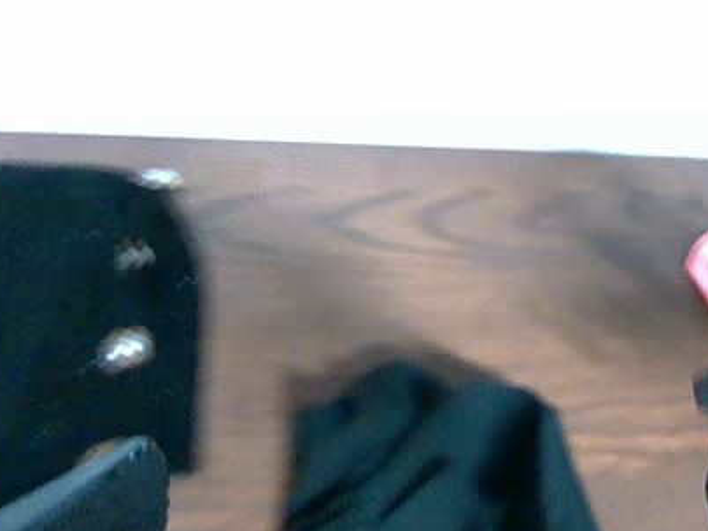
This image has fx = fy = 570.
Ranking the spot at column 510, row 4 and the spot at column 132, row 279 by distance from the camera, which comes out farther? the spot at column 510, row 4
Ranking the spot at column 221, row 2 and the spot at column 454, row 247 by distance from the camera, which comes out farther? the spot at column 454, row 247
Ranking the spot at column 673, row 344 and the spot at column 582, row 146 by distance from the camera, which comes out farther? the spot at column 582, row 146
